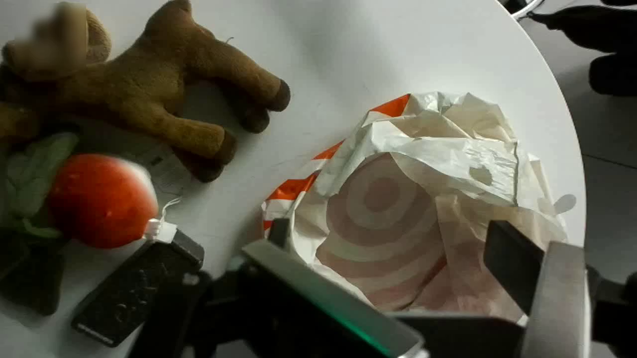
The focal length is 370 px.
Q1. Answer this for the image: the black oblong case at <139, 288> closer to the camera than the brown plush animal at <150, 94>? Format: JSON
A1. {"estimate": false}

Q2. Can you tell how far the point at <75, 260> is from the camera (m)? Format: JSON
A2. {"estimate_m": 0.349}

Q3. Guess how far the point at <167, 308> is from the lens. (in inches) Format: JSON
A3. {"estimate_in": 3.6}

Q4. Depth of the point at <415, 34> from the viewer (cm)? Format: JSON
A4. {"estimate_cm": 36.6}

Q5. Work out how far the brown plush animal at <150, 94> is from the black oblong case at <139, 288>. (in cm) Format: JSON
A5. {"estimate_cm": 18.6}

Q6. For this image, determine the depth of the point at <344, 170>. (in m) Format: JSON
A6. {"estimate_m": 0.326}

